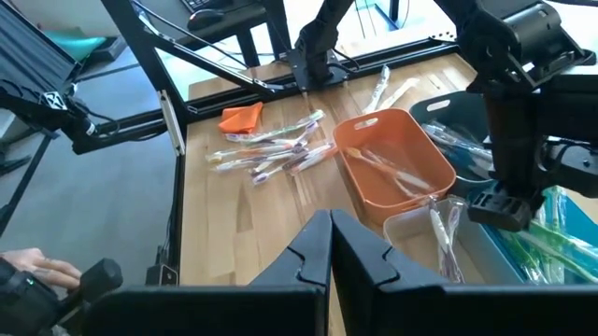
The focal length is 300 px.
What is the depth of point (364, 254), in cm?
7.1
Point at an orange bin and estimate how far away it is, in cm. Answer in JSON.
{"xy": [385, 133], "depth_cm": 60.1}
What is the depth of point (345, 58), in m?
0.807
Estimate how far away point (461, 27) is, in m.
0.319
